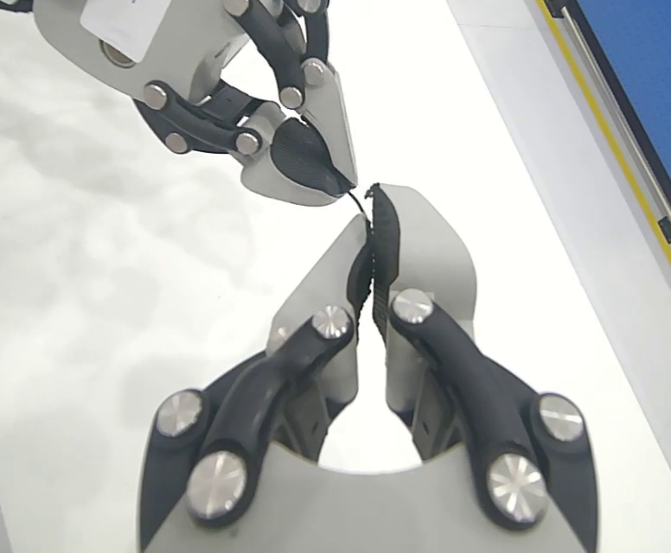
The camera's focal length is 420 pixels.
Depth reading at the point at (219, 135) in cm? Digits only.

16.0

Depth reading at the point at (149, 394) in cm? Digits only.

28.0

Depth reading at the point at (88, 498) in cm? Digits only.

26.0

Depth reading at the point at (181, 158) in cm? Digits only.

31.4

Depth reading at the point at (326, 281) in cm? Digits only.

10.7

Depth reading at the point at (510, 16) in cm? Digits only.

163.3

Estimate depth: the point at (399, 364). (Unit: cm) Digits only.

9.4

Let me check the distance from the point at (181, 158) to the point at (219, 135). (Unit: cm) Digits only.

17.4

